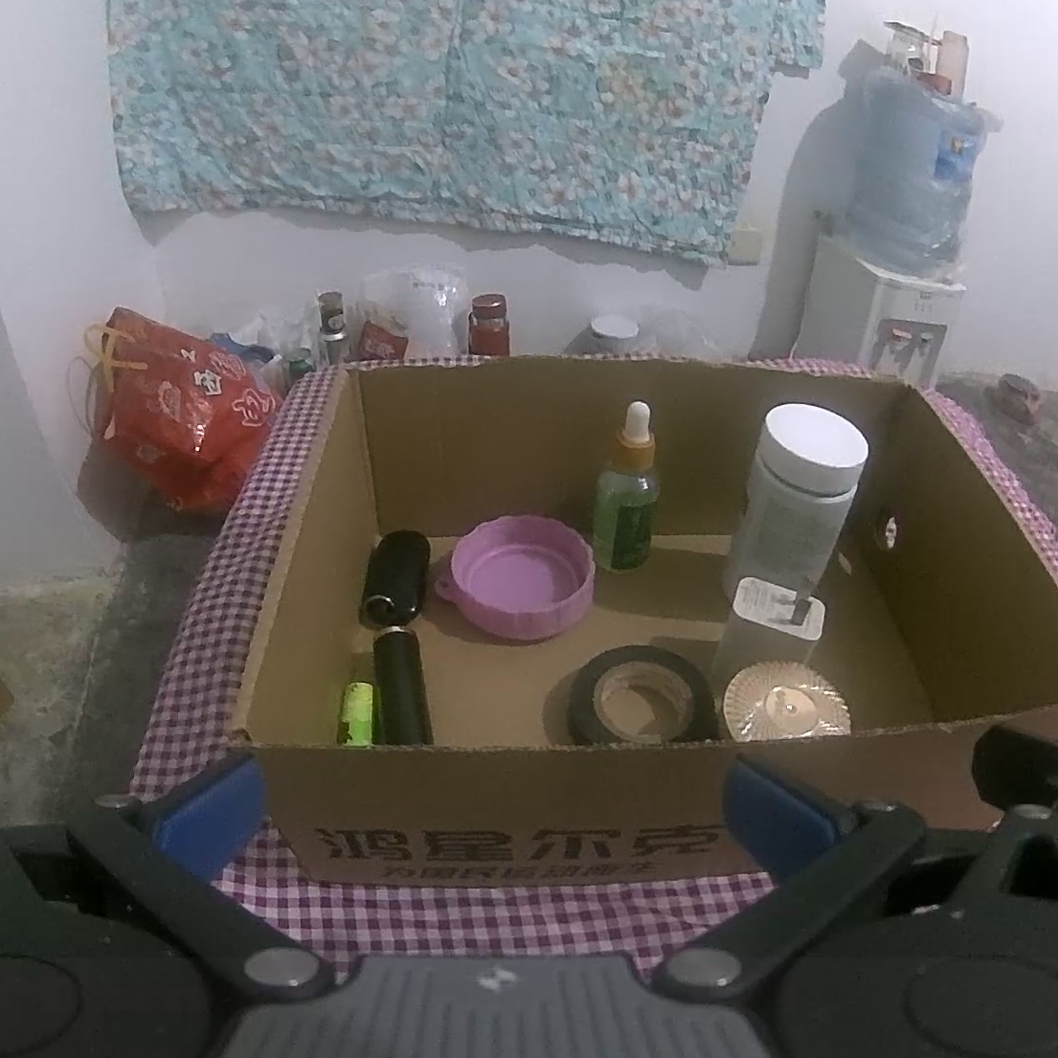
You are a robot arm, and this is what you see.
- red bag (x, y): (x=182, y=409)
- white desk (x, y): Not visible.
- purple checked cloth position in the image: (x=488, y=897)
